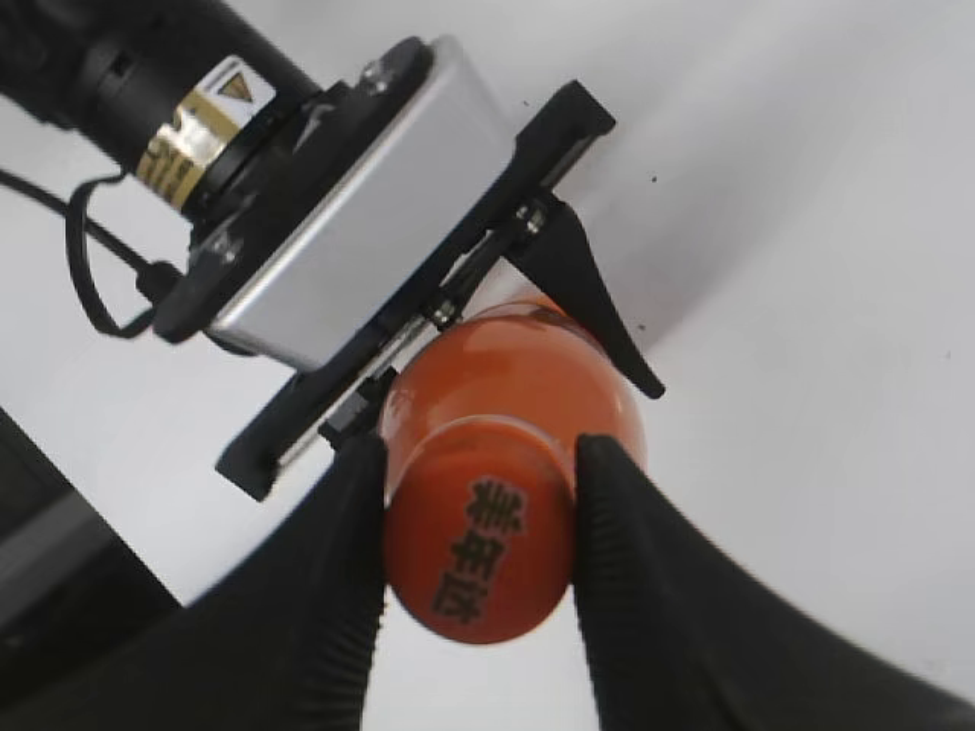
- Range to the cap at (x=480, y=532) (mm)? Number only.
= 102
